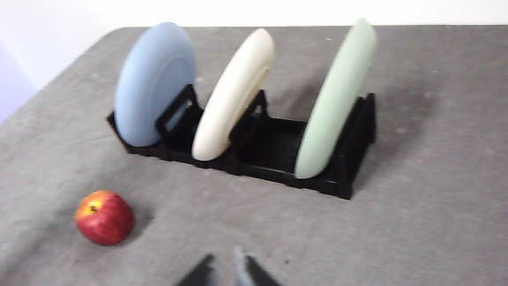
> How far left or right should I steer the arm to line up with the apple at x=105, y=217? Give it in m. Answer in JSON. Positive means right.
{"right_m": -0.166}
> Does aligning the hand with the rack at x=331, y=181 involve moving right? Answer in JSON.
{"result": true}
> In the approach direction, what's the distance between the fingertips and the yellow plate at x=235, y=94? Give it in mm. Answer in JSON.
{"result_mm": 367}
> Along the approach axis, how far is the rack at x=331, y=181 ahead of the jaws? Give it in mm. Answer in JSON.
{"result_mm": 348}
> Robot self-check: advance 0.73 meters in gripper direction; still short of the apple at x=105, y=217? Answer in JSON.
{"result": false}
